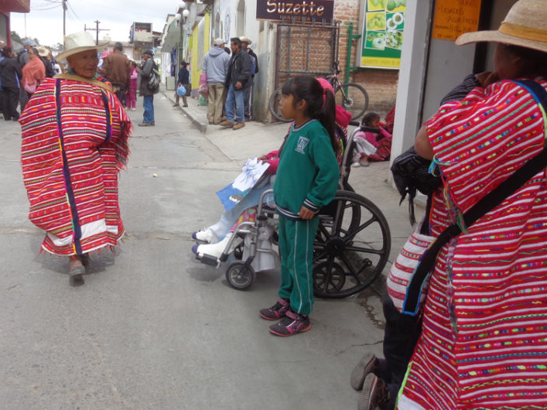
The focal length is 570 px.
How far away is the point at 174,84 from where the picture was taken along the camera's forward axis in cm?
3445

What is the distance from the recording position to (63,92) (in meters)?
4.02

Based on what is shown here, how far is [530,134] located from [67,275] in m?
3.69

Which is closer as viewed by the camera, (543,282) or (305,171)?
(543,282)

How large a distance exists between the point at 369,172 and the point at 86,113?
4.72 metres

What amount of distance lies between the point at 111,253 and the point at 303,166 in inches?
93.8

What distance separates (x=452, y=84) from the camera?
6.39 m

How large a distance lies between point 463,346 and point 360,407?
763 mm

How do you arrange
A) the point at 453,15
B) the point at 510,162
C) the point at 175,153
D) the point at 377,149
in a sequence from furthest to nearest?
the point at 175,153
the point at 377,149
the point at 453,15
the point at 510,162

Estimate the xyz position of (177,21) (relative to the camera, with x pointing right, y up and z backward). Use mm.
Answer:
(-6103, 11693, -36230)

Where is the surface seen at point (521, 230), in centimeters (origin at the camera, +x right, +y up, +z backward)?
(75, -8, -172)

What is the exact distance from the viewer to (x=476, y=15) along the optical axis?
564cm

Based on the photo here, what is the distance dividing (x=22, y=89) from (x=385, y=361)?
1474 centimetres

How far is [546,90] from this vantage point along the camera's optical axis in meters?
1.66

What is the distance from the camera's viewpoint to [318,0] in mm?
12599

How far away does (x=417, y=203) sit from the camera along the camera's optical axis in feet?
20.3

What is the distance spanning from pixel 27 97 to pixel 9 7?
17259mm

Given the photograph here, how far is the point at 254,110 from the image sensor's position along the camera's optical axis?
1468 centimetres

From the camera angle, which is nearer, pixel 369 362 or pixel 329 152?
pixel 369 362

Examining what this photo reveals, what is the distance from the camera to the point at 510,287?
177 centimetres

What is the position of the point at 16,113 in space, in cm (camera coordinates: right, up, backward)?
(-666, 238, -1481)

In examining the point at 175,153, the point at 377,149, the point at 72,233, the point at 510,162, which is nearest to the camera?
the point at 510,162

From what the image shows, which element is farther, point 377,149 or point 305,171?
point 377,149
